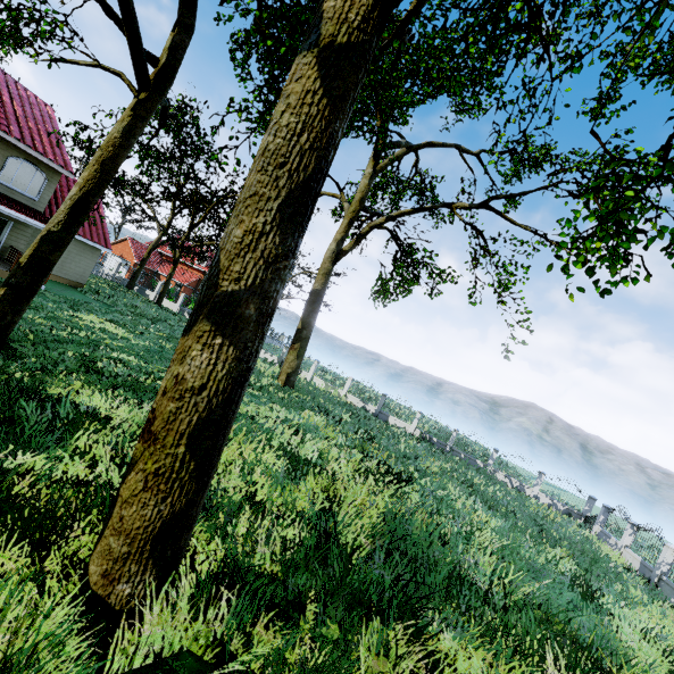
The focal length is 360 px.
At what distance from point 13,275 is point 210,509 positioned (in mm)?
7755

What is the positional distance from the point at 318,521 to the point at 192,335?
19.1ft

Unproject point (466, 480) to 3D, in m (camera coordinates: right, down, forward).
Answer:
(6.64, 7.37, 19.03)

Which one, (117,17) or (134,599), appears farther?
(117,17)

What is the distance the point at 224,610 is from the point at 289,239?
4.43 m

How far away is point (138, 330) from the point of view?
19.5 metres

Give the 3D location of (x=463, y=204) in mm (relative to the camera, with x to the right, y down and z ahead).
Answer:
(7441, -7904, 21777)

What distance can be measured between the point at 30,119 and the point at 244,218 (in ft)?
78.8

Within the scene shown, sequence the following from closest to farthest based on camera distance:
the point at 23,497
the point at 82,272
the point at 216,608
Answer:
1. the point at 216,608
2. the point at 23,497
3. the point at 82,272

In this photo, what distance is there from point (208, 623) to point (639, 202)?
30.9ft

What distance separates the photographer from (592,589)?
1254 cm

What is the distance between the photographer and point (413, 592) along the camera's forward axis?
6.25 m

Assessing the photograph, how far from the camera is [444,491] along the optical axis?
1557 cm

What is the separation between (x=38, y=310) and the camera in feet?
46.9

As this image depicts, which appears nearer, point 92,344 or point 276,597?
point 276,597

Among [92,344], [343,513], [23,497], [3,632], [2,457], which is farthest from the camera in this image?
[92,344]

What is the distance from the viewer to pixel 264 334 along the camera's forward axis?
13.0 feet

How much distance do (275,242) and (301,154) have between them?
91 cm

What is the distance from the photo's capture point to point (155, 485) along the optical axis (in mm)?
3730

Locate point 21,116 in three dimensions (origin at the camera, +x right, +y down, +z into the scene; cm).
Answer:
(-1639, -1142, 1822)

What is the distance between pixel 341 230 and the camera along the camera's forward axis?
23.4m

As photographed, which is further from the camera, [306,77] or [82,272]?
[82,272]

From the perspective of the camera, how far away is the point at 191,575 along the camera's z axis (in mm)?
4814
